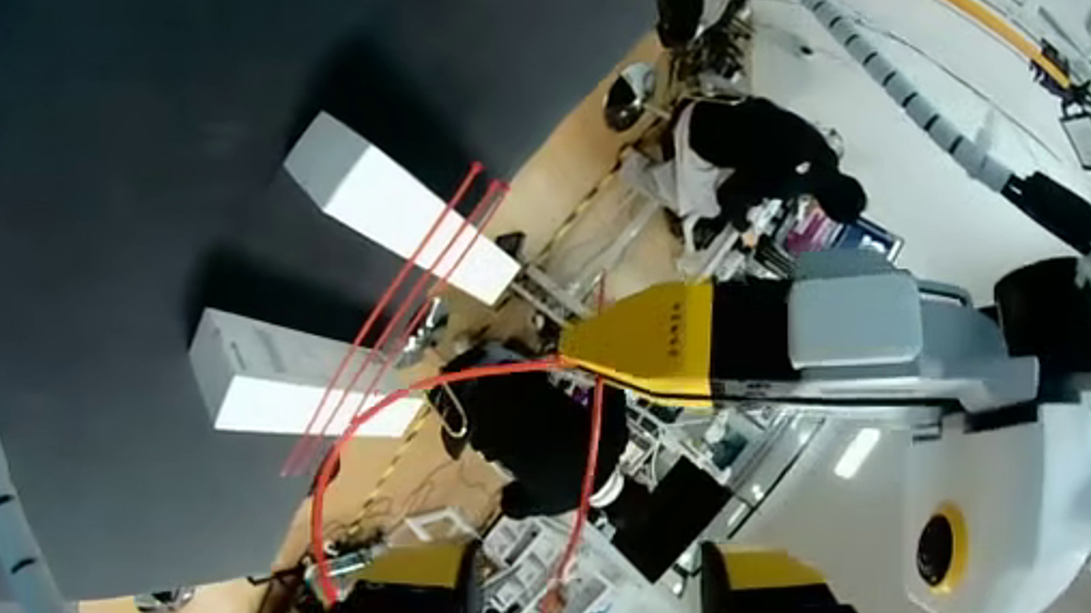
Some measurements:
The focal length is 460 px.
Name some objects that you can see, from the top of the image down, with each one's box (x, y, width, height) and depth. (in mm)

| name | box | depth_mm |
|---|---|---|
| white rectangular block | [284, 114, 237, 191] | 279 |
| white rectangular block | [189, 310, 233, 127] | 307 |

